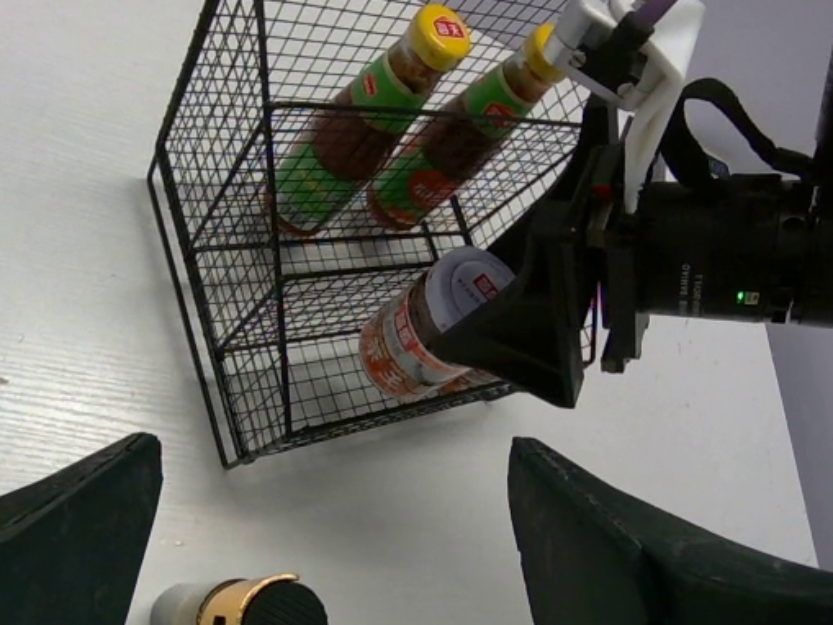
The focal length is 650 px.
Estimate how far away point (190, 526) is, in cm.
41.4
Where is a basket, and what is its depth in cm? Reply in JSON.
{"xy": [280, 303], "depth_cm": 32.4}
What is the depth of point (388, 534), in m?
0.479
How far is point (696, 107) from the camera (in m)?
0.832
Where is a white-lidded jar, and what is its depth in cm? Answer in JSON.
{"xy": [467, 278], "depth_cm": 34.1}
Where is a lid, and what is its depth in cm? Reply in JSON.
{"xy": [441, 41], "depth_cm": 32.1}
